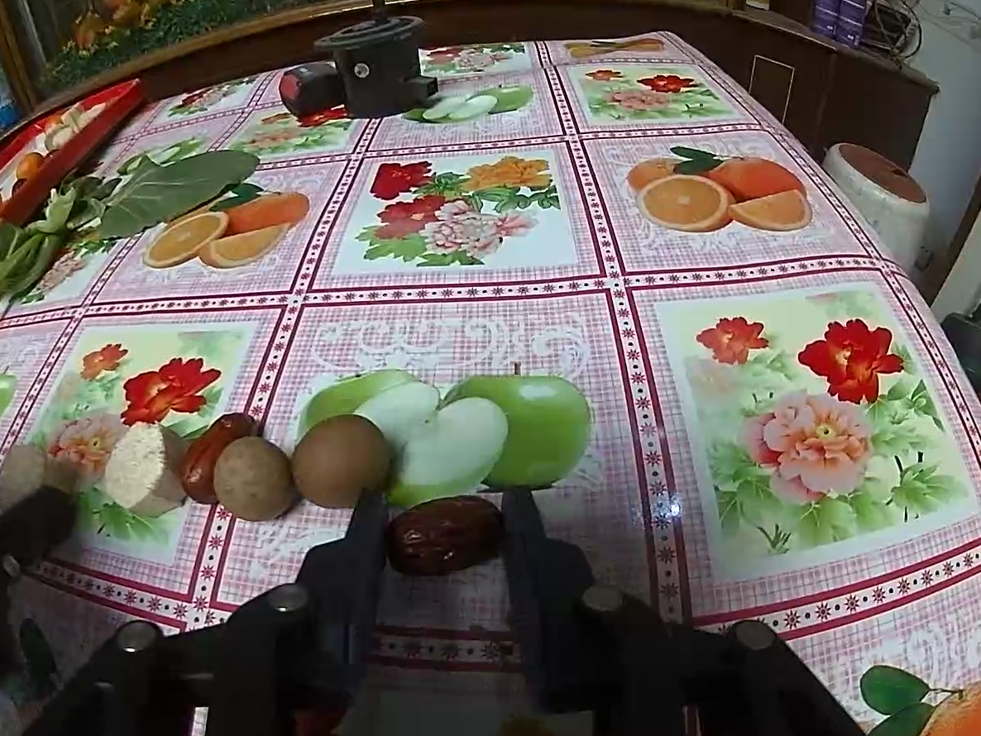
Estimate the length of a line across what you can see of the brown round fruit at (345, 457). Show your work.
Actual size ≈ 2.5 cm
Opposite edges: (299, 489), (381, 434)
Apparent size = sqrt((381 - 299)^2 + (489 - 434)^2) = 99 px
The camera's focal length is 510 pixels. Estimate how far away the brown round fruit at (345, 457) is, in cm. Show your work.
Distance = focal length * actual size / apparent size = 510 * 2.5 / 99 = 12.9 cm
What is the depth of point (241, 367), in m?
0.172
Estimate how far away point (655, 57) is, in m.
0.313
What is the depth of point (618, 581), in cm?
10.9
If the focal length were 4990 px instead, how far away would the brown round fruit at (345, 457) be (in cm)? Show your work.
Distance = focal length * actual size / apparent size = 4990 * 2.5 / 99 = 126.0 cm
